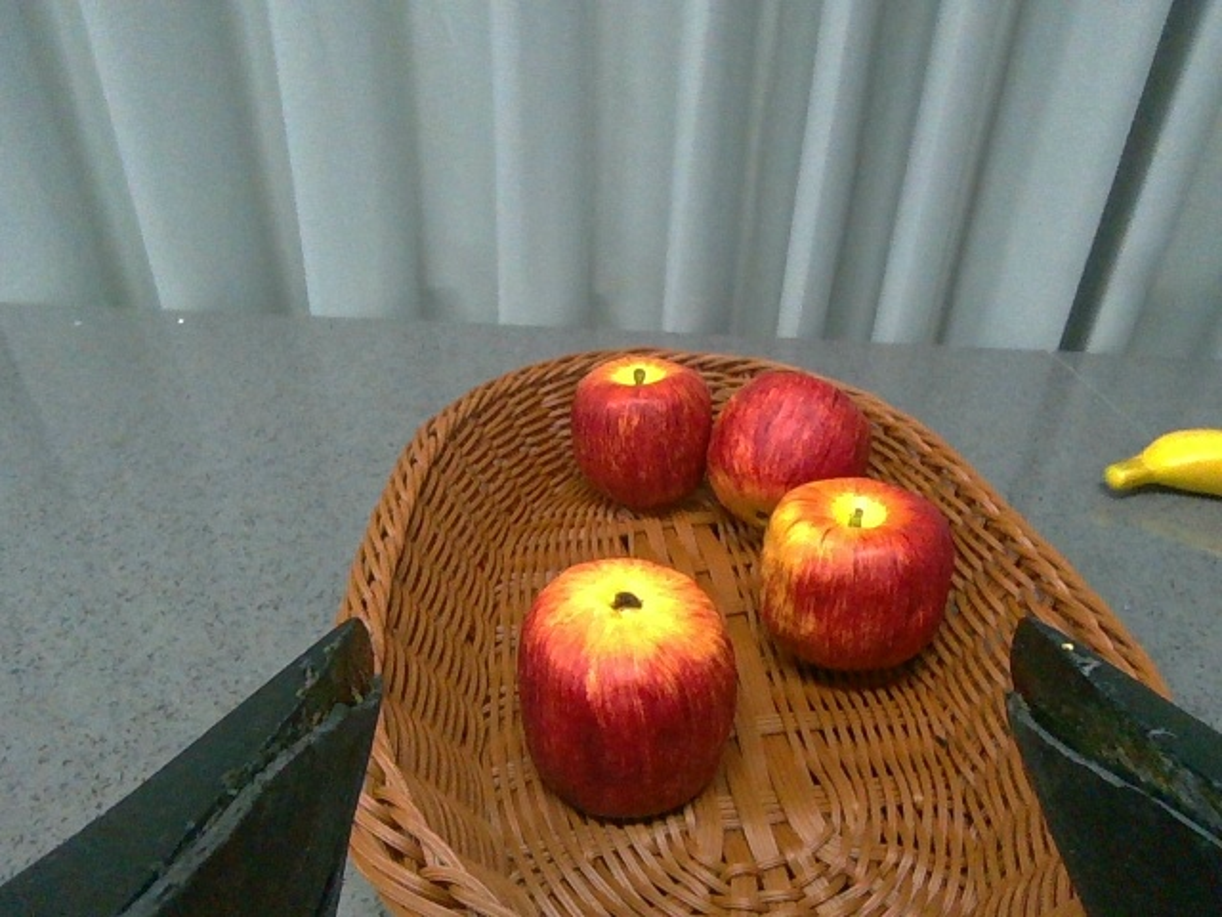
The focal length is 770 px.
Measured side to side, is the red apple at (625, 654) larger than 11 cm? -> no
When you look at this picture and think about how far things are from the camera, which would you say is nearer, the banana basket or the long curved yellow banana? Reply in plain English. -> The banana basket is in front.
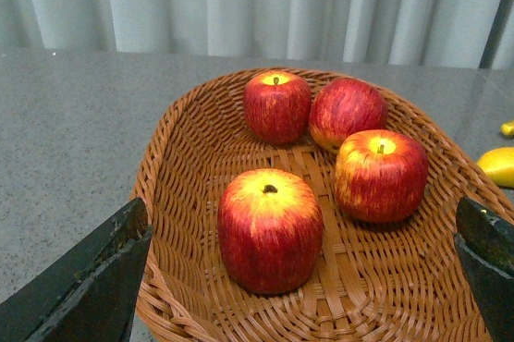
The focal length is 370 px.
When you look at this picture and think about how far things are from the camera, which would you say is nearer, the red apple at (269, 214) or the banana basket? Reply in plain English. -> The red apple is in front.
